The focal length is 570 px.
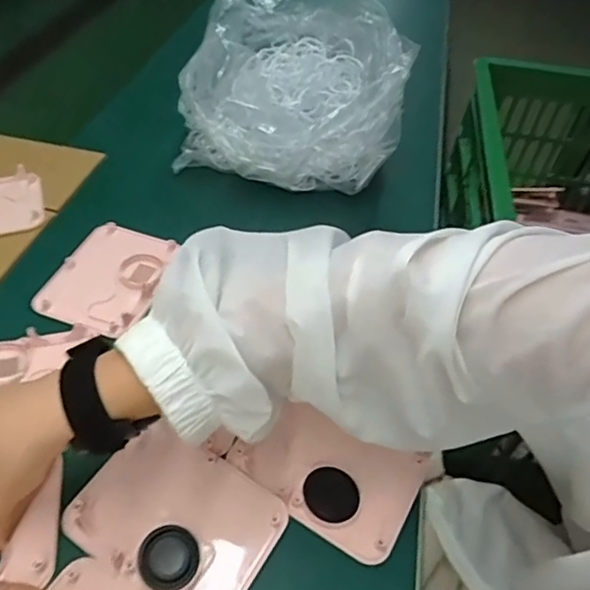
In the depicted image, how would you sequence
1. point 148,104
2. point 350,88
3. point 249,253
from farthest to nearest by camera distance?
point 148,104 → point 350,88 → point 249,253

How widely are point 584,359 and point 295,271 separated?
151 mm

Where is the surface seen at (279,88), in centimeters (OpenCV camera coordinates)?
(-1.8, -22.7, 61.6)

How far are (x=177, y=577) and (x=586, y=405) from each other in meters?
0.254

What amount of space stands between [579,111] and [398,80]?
31.4cm

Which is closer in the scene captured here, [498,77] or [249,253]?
[249,253]

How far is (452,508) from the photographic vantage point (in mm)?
527

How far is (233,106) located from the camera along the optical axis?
0.589 meters

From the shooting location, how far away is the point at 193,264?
0.308m

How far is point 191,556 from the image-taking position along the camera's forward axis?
368 mm

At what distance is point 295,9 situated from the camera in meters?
0.687

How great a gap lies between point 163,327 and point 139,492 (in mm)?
138

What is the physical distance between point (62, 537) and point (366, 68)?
1.676 ft

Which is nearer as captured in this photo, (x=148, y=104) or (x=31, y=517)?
(x=31, y=517)

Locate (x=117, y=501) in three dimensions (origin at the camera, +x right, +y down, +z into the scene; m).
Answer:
(-0.120, 0.138, 0.387)

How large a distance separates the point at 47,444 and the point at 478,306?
23.7 centimetres

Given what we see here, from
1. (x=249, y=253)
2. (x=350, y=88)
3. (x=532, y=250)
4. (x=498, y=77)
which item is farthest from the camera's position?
(x=498, y=77)

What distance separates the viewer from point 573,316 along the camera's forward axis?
0.871 ft

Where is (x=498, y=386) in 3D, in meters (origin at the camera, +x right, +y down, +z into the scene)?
(0.101, 0.045, 0.297)

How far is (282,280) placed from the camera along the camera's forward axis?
12.88 inches

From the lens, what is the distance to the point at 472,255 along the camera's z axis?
30.5 cm

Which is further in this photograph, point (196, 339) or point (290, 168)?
point (290, 168)

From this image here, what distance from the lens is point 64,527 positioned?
373 mm
